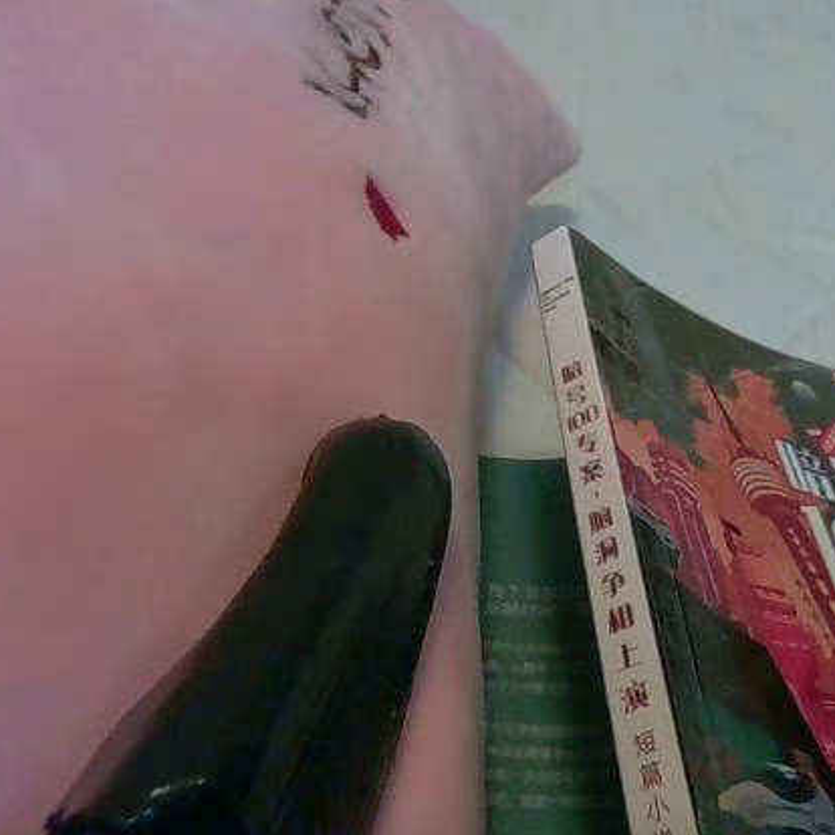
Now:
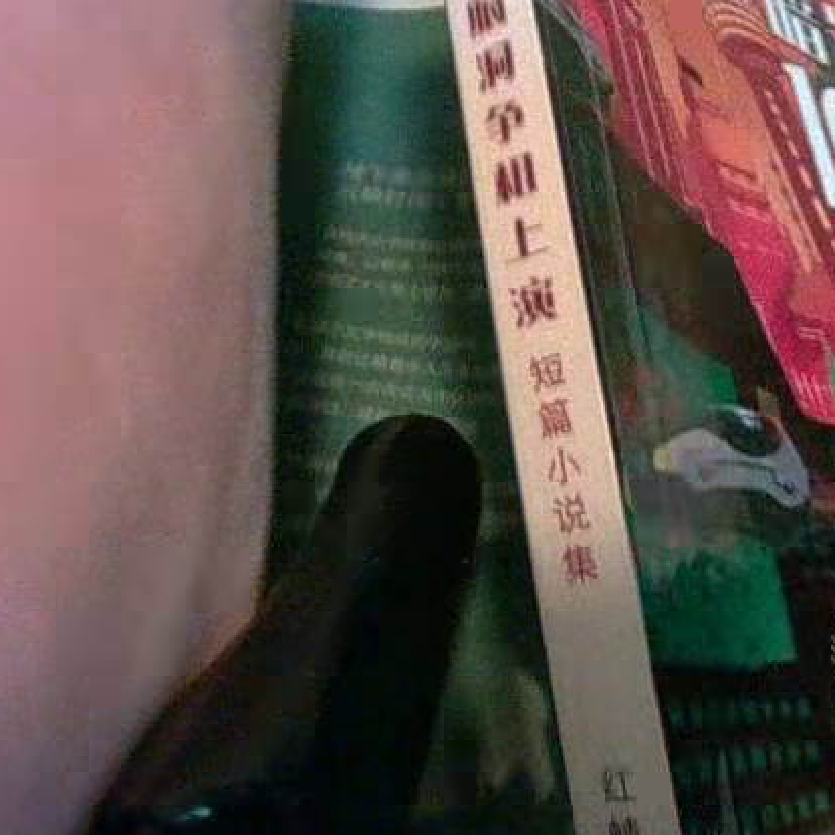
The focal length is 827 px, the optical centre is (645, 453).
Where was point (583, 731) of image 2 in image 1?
out of view
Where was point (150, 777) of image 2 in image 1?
on the gripper
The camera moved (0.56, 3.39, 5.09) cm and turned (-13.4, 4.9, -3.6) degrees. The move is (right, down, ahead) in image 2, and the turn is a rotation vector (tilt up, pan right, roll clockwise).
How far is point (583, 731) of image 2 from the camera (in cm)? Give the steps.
Match in image 1: out of view, so can't triangulate
Estimated depth ≈ 7.4 cm
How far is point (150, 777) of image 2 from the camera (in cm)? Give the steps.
Match in image 1: it moves with the camera, so can't triangulate
Estimated depth ≈ 5.6 cm
